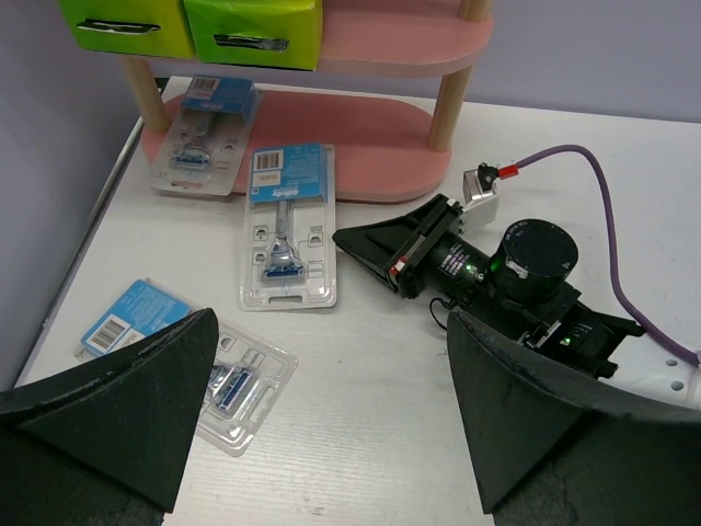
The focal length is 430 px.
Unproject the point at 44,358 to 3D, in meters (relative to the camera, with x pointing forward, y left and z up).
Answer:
(0.411, 0.293, -0.088)

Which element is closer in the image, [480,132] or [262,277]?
[262,277]

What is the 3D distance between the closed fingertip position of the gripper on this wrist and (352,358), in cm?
28.7

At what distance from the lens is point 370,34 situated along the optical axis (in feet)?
1.308

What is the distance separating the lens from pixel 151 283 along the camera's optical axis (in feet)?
1.511

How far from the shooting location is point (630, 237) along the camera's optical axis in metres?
0.528

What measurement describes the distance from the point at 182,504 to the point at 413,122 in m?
0.503

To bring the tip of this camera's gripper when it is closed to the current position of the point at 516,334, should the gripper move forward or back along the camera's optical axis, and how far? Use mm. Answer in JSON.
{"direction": "forward", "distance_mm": 213}

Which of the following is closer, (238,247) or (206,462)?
(206,462)

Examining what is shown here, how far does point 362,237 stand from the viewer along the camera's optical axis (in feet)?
1.465

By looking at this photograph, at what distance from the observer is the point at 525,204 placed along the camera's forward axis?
0.549m

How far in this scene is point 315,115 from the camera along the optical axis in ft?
1.887

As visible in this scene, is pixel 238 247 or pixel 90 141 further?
pixel 90 141

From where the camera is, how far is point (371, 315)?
0.454 meters

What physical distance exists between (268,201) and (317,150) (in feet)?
0.274

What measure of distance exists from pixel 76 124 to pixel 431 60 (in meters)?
0.420

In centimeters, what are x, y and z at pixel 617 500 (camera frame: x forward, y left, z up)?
(6.0, -3.8, -3.3)

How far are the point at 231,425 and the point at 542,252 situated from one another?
300 mm

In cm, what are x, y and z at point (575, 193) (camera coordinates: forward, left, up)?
(56.2, -29.9, 9.8)

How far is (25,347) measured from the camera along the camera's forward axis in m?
0.455

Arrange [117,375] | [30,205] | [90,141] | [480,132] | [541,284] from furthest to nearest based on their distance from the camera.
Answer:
[480,132]
[90,141]
[30,205]
[541,284]
[117,375]

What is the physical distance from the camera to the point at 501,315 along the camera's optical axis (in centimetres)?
36.5

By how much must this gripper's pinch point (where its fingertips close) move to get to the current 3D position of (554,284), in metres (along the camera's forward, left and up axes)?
(0.167, -0.158, 0.005)

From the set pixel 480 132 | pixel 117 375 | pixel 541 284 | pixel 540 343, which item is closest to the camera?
pixel 117 375

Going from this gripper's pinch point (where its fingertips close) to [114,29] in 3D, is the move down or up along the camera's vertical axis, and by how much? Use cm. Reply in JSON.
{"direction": "up", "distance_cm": 21.0}

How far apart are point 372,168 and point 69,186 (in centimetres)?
36.4

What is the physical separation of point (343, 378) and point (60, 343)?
0.281 m
